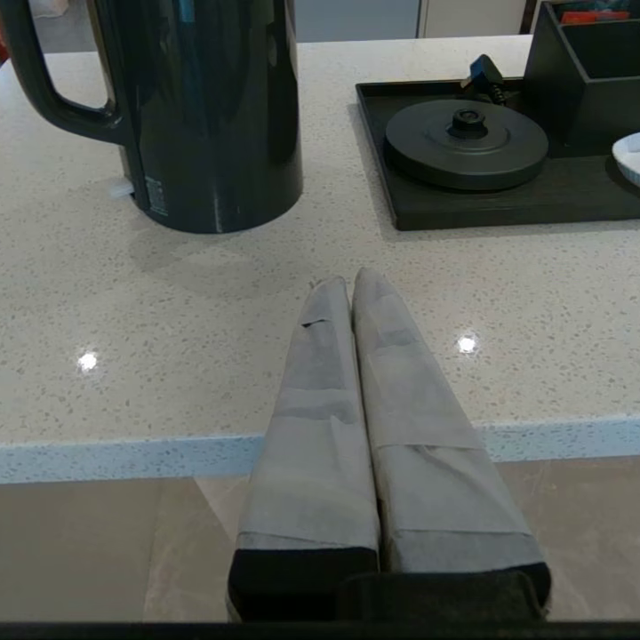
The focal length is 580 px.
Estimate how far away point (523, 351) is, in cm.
35.2
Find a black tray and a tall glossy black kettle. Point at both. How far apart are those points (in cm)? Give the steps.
Black tray: pixel (578, 192), depth ≈ 46.7 cm
Tall glossy black kettle: pixel (199, 116), depth ≈ 36.7 cm
Difference in the image plane ≈ 29.3 cm
Depth difference = 46.7 - 36.7 = 10.0 cm
Total distance = sqrt(difference in the image plane^2 + depth difference^2) = sqrt(29.3^2 + 10.0^2) = 31.0 cm
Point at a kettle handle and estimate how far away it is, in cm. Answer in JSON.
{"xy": [96, 123], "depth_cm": 36.3}
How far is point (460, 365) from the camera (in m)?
0.344
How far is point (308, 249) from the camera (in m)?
0.428
